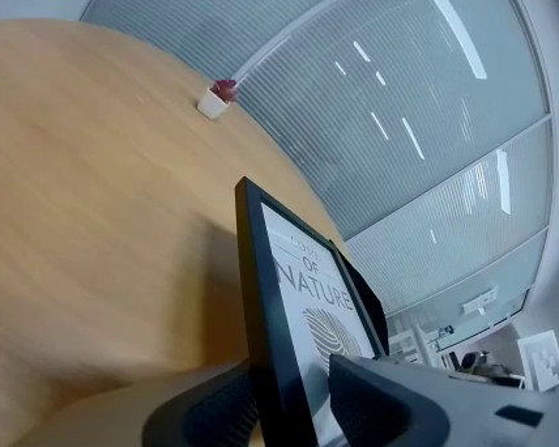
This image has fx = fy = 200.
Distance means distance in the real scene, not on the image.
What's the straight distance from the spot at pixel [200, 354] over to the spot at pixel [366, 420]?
11.3 centimeters
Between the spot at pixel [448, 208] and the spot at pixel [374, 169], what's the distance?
59.9 centimeters
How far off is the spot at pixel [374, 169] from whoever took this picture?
100.9 centimeters
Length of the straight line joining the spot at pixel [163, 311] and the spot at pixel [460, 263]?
193.3 centimeters
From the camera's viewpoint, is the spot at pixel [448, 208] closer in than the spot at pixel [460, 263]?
yes
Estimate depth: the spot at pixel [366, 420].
4.8 centimeters
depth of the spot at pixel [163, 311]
11.7 centimeters
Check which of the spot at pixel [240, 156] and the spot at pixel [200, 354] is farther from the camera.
the spot at pixel [240, 156]
